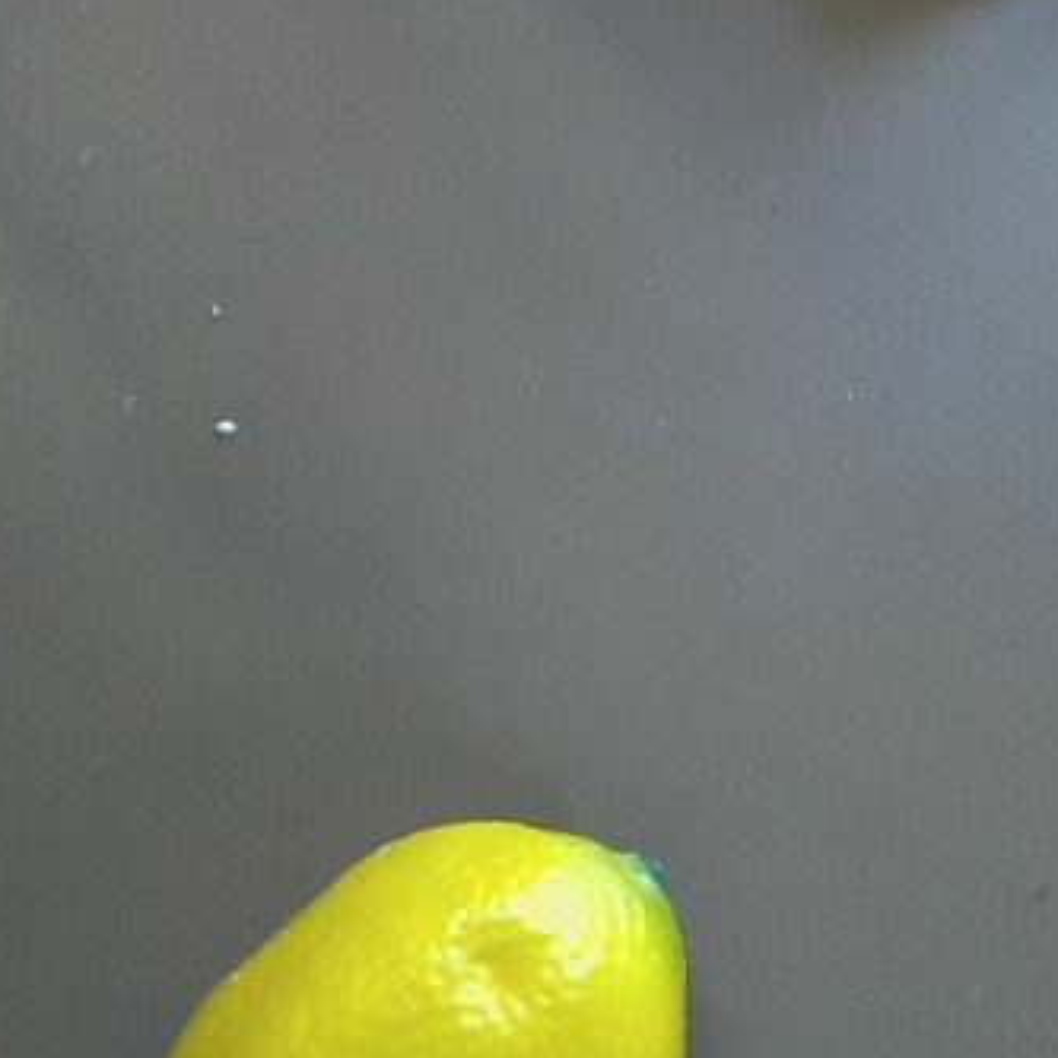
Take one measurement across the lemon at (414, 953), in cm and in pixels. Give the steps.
True size ~ 6.6 cm
Endpoints: (252, 953), (684, 953)
Size in pixels = 684 - 252 = 432 px
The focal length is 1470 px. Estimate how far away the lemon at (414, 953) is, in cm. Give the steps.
Depth = focal length * true size / size in pixels = 1470 * 6.6 / 432 = 22.5 cm
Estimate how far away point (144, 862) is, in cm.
26.4
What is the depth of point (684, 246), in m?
0.30
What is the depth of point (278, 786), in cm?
26.8
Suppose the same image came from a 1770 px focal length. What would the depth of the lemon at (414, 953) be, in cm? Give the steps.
Depth = focal length * true size / size in pixels = 1770 * 6.6 / 432 = 27.0 cm
